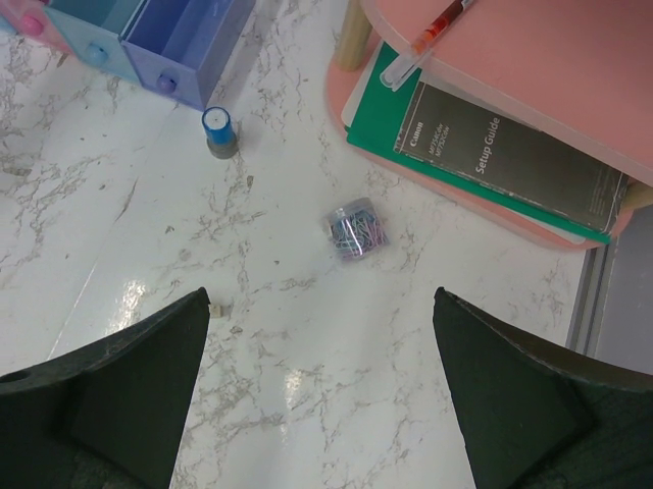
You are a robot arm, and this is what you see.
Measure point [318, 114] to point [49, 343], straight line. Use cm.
The distance is about 37.2 cm.

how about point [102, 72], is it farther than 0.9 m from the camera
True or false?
false

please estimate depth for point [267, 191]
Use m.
Point [267, 191] sits about 0.443 m away.

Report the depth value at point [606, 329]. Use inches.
19.9 in from the camera.

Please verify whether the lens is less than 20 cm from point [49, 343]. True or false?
false

